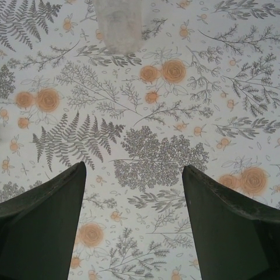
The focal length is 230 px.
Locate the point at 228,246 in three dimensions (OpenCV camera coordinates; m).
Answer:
(0.030, 0.036, 0.077)

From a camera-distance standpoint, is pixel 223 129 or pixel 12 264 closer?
pixel 12 264

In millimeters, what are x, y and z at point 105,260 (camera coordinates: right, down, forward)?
(-58, 202, 382)

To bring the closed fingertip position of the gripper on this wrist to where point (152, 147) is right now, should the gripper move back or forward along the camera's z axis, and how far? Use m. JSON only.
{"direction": "forward", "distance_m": 0.229}

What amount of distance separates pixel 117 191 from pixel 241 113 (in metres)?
0.240

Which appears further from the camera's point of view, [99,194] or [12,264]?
[99,194]

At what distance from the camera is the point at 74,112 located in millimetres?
382

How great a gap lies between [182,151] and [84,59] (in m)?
0.223

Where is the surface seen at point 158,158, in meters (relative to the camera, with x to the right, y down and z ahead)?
(0.031, 0.030, 0.378)

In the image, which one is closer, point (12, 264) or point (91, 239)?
point (12, 264)

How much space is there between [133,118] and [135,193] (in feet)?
0.408

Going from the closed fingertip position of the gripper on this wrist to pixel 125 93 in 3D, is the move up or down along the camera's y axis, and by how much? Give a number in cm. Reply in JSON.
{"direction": "up", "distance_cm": 9.6}

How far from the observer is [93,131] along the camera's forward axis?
0.382 m

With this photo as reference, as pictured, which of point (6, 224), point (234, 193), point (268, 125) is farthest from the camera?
point (268, 125)

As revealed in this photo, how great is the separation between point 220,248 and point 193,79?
1.081ft

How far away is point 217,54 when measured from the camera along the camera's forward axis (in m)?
0.375

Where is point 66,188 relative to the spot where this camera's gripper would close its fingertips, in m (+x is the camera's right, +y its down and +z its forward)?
(-0.030, 0.004, -0.042)

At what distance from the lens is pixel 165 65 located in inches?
14.86

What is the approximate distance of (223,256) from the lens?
8.1 centimetres

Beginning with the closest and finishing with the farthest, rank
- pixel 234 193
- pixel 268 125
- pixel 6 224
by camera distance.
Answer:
pixel 6 224, pixel 234 193, pixel 268 125

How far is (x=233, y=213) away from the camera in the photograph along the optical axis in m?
0.073

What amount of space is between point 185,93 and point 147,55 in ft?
0.293

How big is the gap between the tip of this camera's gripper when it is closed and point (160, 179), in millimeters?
237

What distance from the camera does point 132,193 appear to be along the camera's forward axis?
380 millimetres

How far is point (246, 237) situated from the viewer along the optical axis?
0.212 feet

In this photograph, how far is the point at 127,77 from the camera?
379mm

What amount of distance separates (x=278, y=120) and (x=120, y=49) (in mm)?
280
